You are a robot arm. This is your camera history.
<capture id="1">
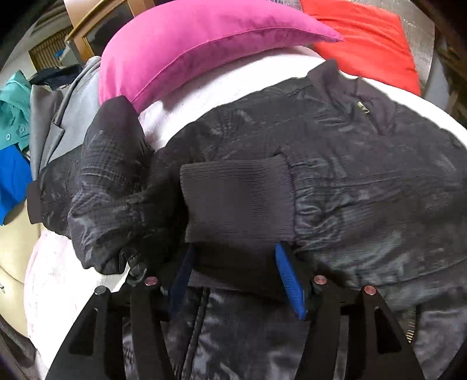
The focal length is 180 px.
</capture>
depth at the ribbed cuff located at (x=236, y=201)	5.2 inches.
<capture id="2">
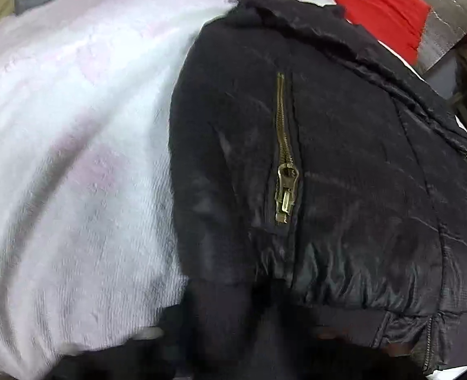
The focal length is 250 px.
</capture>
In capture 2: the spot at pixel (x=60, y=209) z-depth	5.2 inches.
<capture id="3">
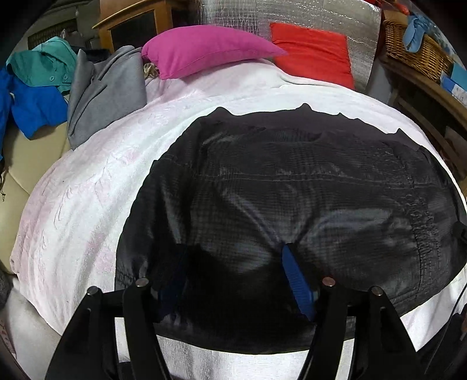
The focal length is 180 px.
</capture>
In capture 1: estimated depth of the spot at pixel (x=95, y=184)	5.1 inches.
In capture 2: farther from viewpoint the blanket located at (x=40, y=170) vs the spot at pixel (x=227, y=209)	The blanket located at (x=40, y=170).
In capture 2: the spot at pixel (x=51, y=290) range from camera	4.3 inches.
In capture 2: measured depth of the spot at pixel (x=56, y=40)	8.2 inches.
